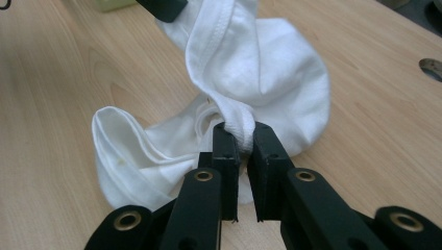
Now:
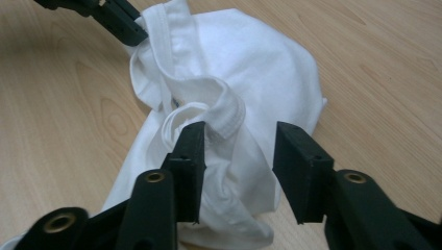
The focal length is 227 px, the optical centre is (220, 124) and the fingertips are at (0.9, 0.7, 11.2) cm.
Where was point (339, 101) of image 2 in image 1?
[339, 132]
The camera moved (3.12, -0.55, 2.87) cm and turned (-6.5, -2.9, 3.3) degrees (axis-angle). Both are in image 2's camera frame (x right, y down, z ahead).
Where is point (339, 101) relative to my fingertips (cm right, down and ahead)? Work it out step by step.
In image 1: (339, 132)
Lens distortion: small
Without the rotation = (339, 132) rotated by (6.5, 2.9, -3.3) degrees = (354, 99)
Disparity in x = 354 - 339 = 15 px
Pixels from centre = 354 - 220 = 134 px
Depth = (focal length * move right - pixels from centre * move ahead) / disparity = (227 * 3.12 - 134 * 2.87) / 15 = (708.24 - 384.58) / 15 = 323.66 / 15 = 21.6 cm
Right of the camera = (x - centre x) * depth / focal length = (339 - 220) * 21.6 / 227 = 11.3 cm
Down from the camera = (y - centre y) * depth / focal length = (101 - 124) * 21.6 / 227 = -2.2 cm
From the fingertips = (right, down, depth) - fingertips = (11.3, -2.2, 21.6) - (0.9, 0.7, 11.2) = (10.4, -2.9, 10.4) cm
Is that point where the fingertips would close? no
